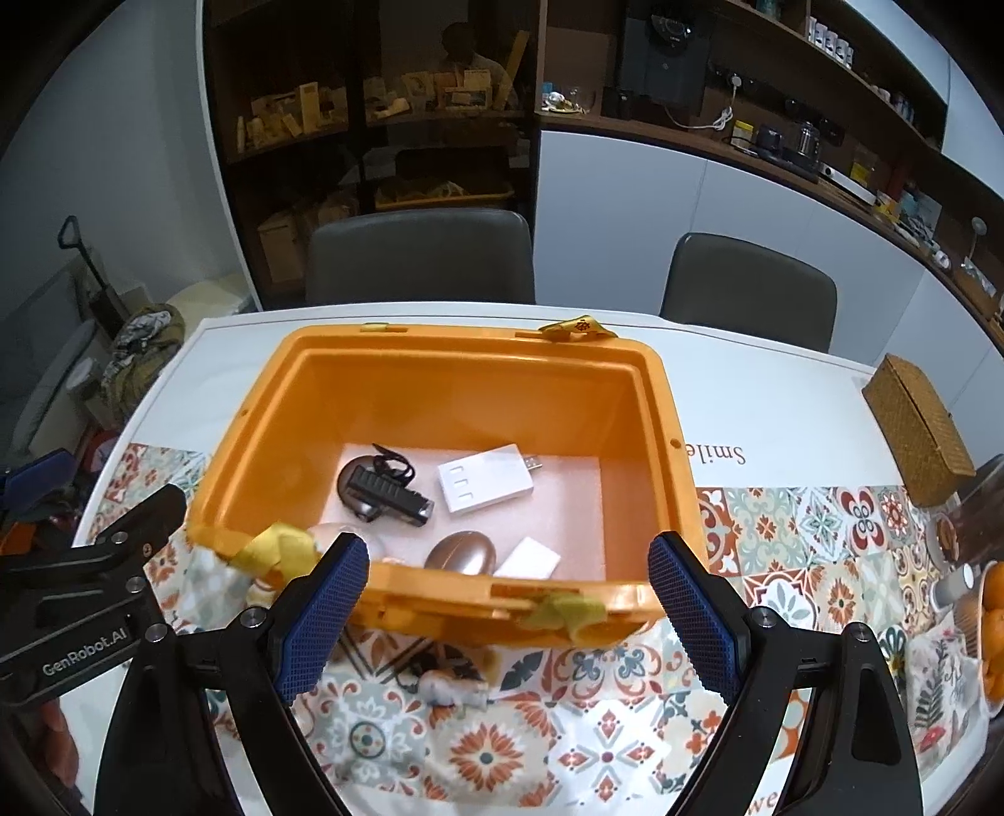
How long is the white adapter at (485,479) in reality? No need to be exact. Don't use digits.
eight centimetres
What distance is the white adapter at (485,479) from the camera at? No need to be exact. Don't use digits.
thirty-three centimetres
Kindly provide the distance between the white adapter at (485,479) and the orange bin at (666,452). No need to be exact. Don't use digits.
sixteen centimetres
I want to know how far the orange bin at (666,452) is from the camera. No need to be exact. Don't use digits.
twenty-one centimetres
